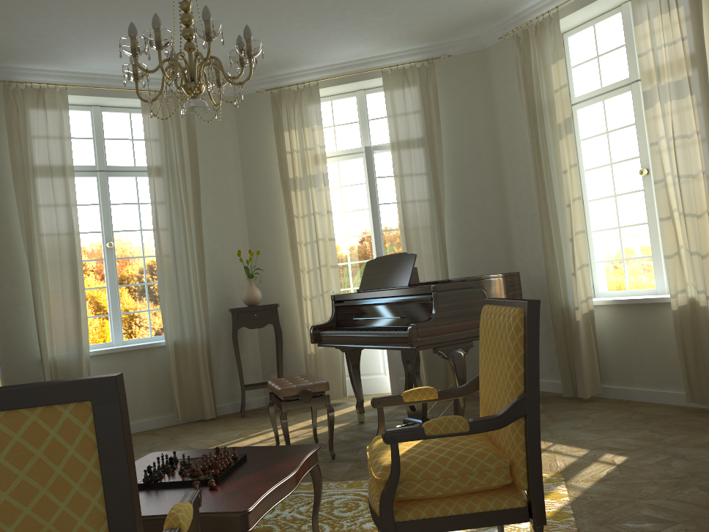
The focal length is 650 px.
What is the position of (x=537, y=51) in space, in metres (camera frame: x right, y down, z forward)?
(1.66, -1.94, 5.88)

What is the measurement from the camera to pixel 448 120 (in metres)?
6.76

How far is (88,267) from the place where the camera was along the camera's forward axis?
668cm

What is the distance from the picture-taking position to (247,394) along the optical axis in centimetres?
712

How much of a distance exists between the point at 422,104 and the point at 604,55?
177 cm

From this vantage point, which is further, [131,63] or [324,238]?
[324,238]

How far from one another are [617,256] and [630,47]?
1.83 meters

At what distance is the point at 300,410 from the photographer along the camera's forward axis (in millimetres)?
6701

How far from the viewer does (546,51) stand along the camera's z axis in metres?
5.80

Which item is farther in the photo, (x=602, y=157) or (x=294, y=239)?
(x=294, y=239)

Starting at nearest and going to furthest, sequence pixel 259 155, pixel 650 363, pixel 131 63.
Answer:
pixel 131 63, pixel 650 363, pixel 259 155

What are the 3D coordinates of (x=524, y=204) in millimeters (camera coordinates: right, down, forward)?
(1666, -608, 6387)

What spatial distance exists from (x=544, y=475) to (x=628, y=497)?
554 millimetres

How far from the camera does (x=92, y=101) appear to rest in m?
6.69

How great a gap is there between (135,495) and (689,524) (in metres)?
2.62

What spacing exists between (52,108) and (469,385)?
16.8 ft

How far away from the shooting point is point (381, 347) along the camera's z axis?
4.81m

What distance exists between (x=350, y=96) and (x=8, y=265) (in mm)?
3923

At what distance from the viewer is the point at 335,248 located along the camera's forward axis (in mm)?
6854

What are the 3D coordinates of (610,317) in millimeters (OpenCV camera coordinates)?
(2218, 447, 5645)

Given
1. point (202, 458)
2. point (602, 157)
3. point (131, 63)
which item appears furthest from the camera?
point (602, 157)

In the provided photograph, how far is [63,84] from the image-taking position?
6.22m

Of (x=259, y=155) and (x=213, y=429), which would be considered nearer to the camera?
(x=213, y=429)
